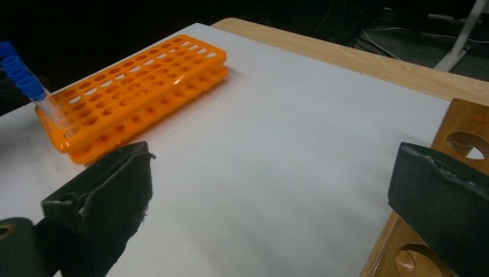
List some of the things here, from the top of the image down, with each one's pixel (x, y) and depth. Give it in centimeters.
1. orange test tube rack: [106, 109]; 30.1 cm
2. wooden board with holes: [399, 251]; 11.9 cm

